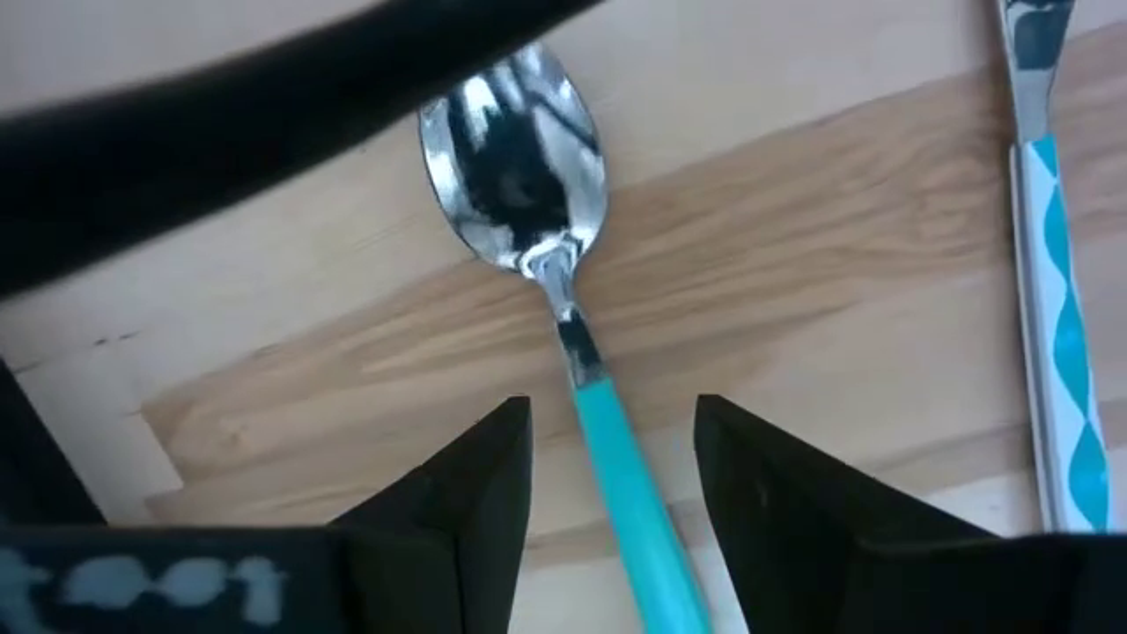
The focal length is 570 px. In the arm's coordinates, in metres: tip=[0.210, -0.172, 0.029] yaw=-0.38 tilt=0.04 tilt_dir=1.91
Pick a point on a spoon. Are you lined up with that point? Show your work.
Spoon: pixel (511, 141)
Where the gripper would land: (610, 344)
Error right in the picture ≈ -0.024 m
Error up in the picture ≈ 0.051 m
Picture right, in the arm's axes = (cos(yaw), sin(yaw)) = (cos(-0.38), sin(-0.38)) = (0.929, -0.371)
Picture up, in the arm's axes = (-sin(yaw), cos(yaw)) = (0.371, 0.929)
Move = error right * picture right + error up * picture up = -0.024 * (0.929, -0.371) + 0.051 * (0.371, 0.929) = (-0.003, 0.056) m
Goal = tip + move = (0.210, -0.172) + (-0.003, 0.056) = (0.207, -0.116) m
Distance to move = sqrt((-0.003)^2 + 0.056^2) = 0.056 m
Lined up (within 0.02 m)? 0.056 >= 0.02, so no
